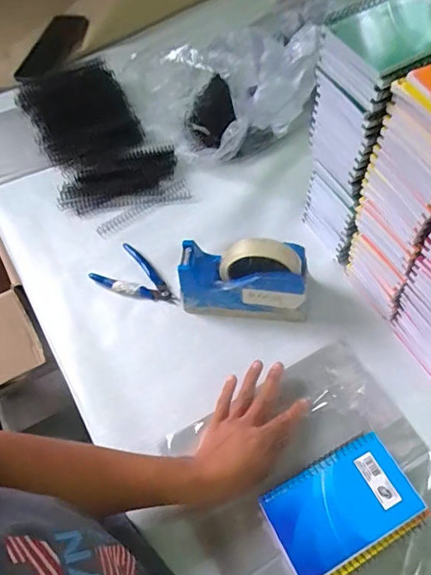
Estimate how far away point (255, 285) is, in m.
0.512
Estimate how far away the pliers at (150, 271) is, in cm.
60.5
